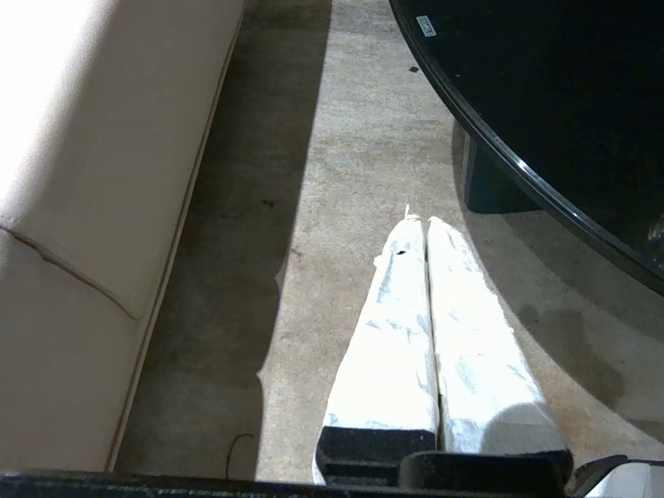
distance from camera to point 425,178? I'd estimate 828 mm.
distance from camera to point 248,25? I'd estimate 1024 mm.
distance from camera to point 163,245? I'd estimate 583 mm.
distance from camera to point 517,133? I'd estimate 329 mm.
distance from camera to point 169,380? I'd estimate 692 mm.
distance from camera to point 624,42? I'd estimate 371 mm.
